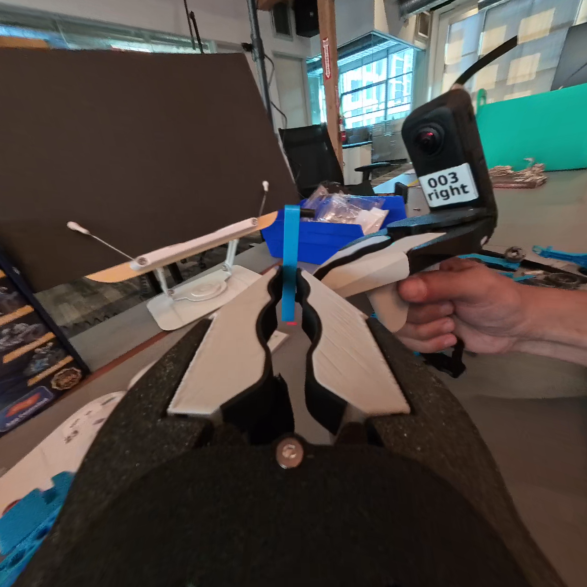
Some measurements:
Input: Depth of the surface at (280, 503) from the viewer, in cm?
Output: 4.5 cm
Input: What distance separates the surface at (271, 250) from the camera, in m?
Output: 0.643 m
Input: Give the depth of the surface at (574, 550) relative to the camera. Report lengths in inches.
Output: 5.9 in
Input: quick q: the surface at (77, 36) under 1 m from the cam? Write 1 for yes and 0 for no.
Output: 0
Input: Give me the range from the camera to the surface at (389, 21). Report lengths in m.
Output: 4.451 m
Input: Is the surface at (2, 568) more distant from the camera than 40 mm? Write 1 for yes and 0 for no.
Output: 1
